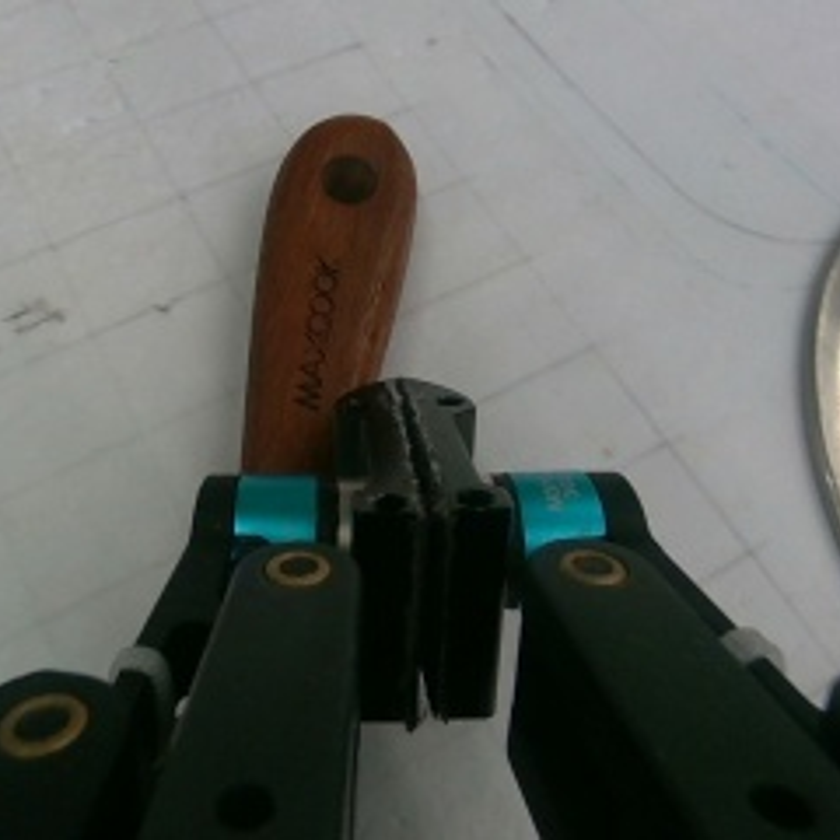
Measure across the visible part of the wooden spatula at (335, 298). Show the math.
Physical size ~ 1.8 cm
Endpoints: (257, 285), (392, 308)
Size in pixels = sqrt((392 - 257)**2 + (308 - 285)**2) = 137 px
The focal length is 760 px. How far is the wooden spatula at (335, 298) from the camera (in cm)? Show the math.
Depth = focal length * physical size / size in pixels = 760 * 1.8 / 137 = 10.0 cm
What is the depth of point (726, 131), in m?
0.146
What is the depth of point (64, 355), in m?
0.121
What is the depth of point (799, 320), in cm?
12.9
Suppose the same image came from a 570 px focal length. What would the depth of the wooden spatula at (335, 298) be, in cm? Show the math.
Depth = focal length * physical size / size in pixels = 570 * 1.8 / 137 = 7.5 cm
